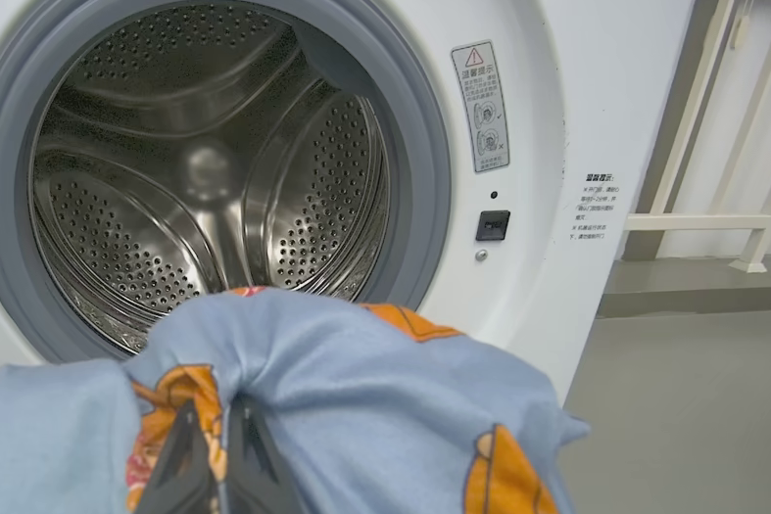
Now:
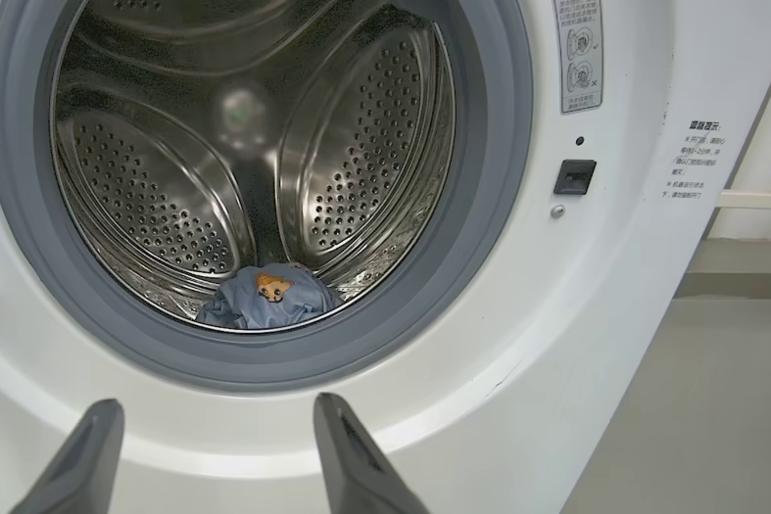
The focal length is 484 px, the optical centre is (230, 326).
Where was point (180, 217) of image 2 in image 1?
[153, 264]
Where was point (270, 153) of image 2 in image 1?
[234, 203]
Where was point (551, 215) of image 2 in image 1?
[475, 259]
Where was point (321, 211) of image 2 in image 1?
[285, 254]
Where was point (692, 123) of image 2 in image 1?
[588, 176]
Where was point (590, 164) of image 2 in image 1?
[505, 214]
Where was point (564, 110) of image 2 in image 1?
[478, 169]
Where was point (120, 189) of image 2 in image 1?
[96, 240]
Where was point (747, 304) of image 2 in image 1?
[696, 320]
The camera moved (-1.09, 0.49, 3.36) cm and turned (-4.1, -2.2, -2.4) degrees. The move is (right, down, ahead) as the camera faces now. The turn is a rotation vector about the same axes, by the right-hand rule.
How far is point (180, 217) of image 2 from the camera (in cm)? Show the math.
In image 1: (153, 264)
Lens distortion: small
Corrected for the turn = (153, 264) rotated by (4.1, 2.2, 2.4) degrees = (175, 226)
Shift in y = 226 - 217 = 9 px, too small to triangulate
Depth ≈ 63.3 cm
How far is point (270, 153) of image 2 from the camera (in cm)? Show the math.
In image 1: (234, 203)
Lens distortion: small
Corrected for the turn = (234, 203) rotated by (4.1, 2.2, 2.4) degrees = (259, 166)
Shift in y = 166 - 153 = 13 px
Pixels from centre = 166 - 326 = -160 px
Depth = (focal length · move down - pixels from centre · move ahead) / shift = (484 · 0.49 - (-160) · 3.36) / 13 = (237.16 - (-537.6)) / 13 = 774.76 / 13 = 59.6 cm
